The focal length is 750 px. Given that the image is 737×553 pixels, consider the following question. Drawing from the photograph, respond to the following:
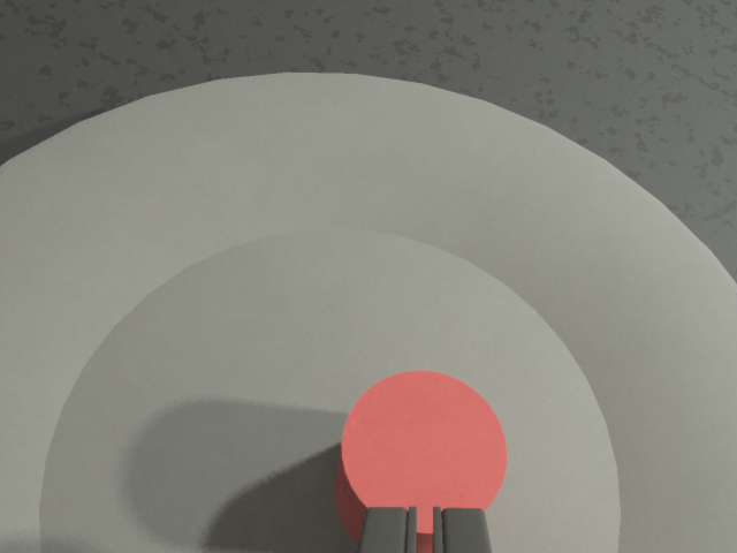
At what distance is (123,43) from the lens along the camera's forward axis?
0.286 meters

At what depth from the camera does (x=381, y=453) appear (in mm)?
173

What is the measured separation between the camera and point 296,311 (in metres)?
0.228

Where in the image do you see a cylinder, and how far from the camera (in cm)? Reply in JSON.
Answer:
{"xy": [418, 451], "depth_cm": 17.4}

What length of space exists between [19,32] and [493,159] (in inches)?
7.05

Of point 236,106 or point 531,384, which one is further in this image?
point 236,106

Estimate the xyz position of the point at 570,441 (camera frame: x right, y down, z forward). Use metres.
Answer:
(0.058, 0.048, 0.214)

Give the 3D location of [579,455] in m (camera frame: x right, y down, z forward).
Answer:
(0.060, 0.051, 0.212)

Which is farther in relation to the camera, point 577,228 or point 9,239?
point 577,228

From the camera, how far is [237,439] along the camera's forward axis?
0.678 feet

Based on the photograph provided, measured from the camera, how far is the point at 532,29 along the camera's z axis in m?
0.312

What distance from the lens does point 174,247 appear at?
9.22 inches

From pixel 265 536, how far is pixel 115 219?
10.4cm

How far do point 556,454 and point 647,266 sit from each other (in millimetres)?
69

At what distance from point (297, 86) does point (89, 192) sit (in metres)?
0.076

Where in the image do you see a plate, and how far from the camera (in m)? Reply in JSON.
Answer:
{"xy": [313, 271], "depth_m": 0.236}

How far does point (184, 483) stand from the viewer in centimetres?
19.9

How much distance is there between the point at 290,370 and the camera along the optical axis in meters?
0.218
